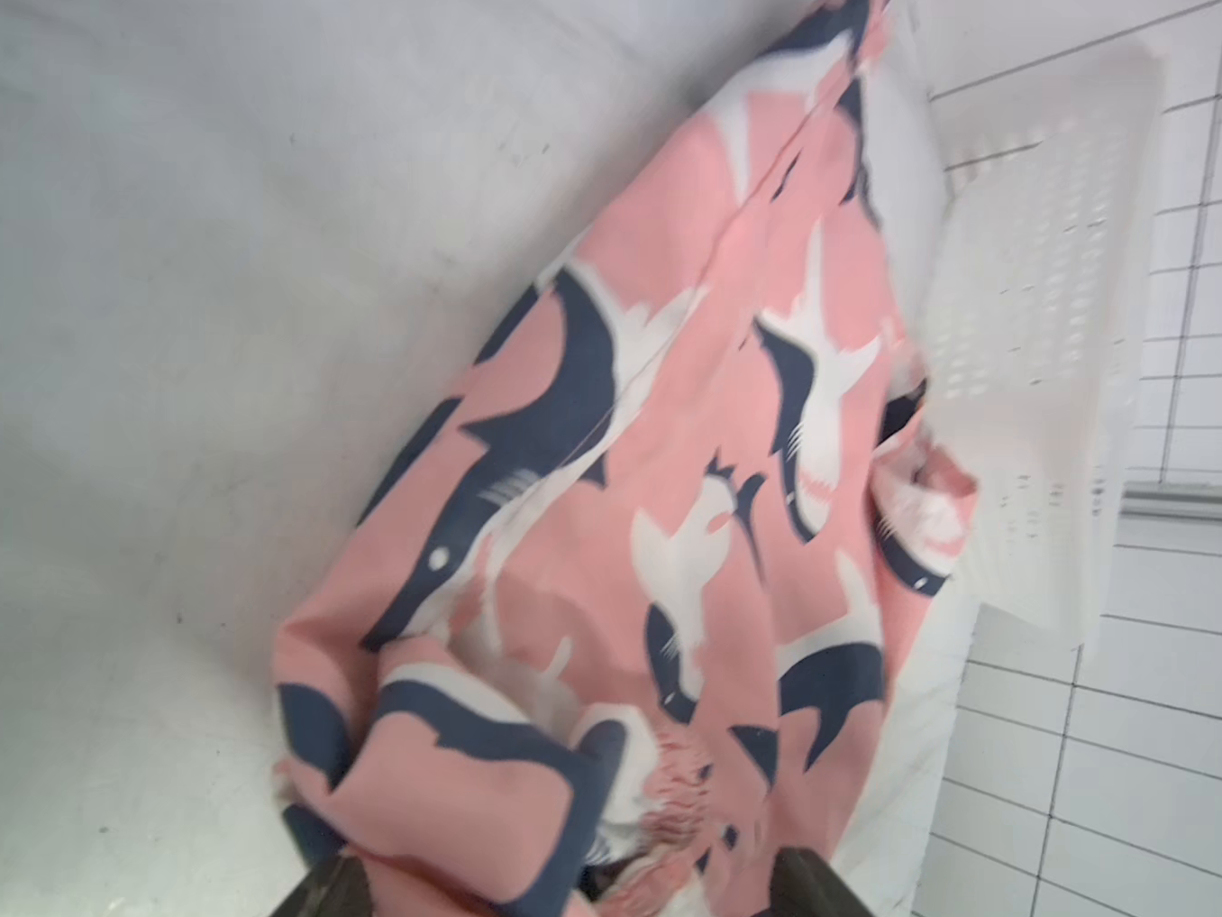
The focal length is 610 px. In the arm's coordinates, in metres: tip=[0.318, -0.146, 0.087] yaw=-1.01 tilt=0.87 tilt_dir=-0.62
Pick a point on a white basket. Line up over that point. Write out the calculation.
White basket: at (1036, 309)
Going straight down, the gripper lands at: (469, 825)
Gap right in the image ≈ 0.382 m
Gap up in the image ≈ 0.118 m
Image right, in the arm's axes = (cos(yaw), sin(yaw)) = (cos(-1.01), sin(-1.01)) = (0.532, -0.847)
Image up, in the arm's axes = (-sin(yaw), cos(yaw)) = (0.847, 0.532)
Move = gap right × image right + gap up × image up = 0.382 × (0.532, -0.847) + 0.118 × (0.847, 0.532) = (0.303, -0.261) m
Target = tip + move = (0.318, -0.146) + (0.303, -0.261) = (0.621, -0.407) m
Distance to move = √(0.303² + (-0.261)²) = 0.400 m
Lined up before moving (within 0.02 m)? 0.400 ≥ 0.02, so no
